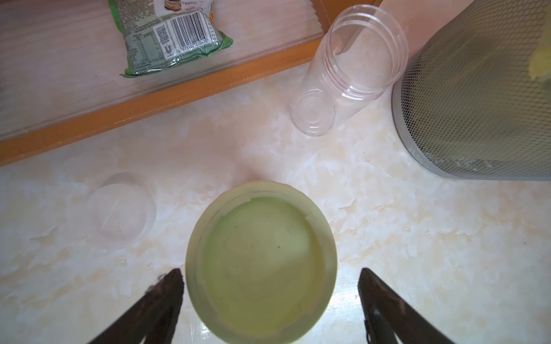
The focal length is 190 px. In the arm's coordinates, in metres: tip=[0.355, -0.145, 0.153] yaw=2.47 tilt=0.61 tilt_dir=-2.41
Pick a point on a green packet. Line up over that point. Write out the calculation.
Green packet: at (170, 36)
Where the gripper would land: (258, 229)
Error right in the picture ≈ -0.097 m
Error up in the picture ≈ 0.194 m
Picture right, in the arm's axes = (cos(yaw), sin(yaw)) = (cos(2.47), sin(2.47)) = (-0.783, 0.622)
Picture up, in the arm's axes = (-sin(yaw), cos(yaw)) = (-0.622, -0.783)
Move = error right * picture right + error up * picture up = -0.097 * (-0.783, 0.622) + 0.194 * (-0.622, -0.783) = (-0.045, -0.212) m
Target = tip + move = (0.355, -0.145) + (-0.045, -0.212) = (0.310, -0.357) m
Distance to move = sqrt((-0.045)^2 + (-0.212)^2) = 0.217 m
Lined up to begin with (within 0.02 m)? 0.217 >= 0.02, so no
